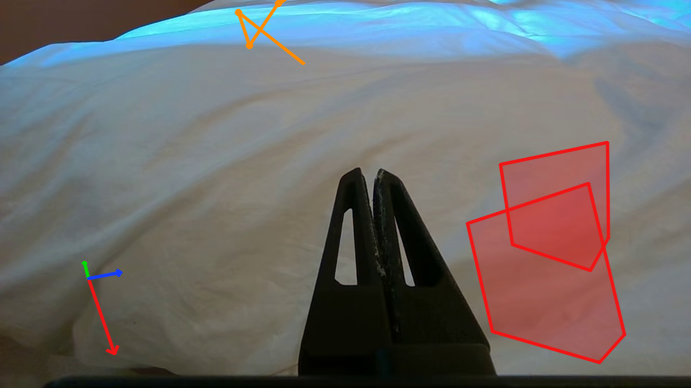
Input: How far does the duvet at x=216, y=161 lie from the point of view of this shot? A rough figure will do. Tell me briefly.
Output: Close to 0.36 m.
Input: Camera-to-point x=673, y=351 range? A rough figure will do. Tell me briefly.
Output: 0.26 m or so.
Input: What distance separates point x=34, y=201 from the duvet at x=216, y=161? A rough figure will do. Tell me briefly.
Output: Roughly 0.23 m.
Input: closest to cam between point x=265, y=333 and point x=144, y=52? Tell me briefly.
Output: Point x=265, y=333 is nearer the lens.
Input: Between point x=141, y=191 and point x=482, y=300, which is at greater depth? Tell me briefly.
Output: Farther: point x=141, y=191
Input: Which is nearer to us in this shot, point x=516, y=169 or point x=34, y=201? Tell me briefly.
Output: Point x=516, y=169 is closer to the camera.
